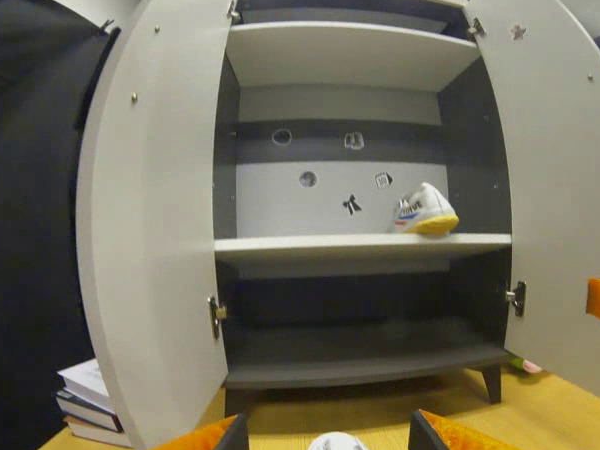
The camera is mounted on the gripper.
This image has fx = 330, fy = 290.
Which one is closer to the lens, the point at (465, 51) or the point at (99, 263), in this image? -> the point at (99, 263)
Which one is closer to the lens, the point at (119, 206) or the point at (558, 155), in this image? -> the point at (119, 206)
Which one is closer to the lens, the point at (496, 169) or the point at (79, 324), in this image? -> the point at (496, 169)
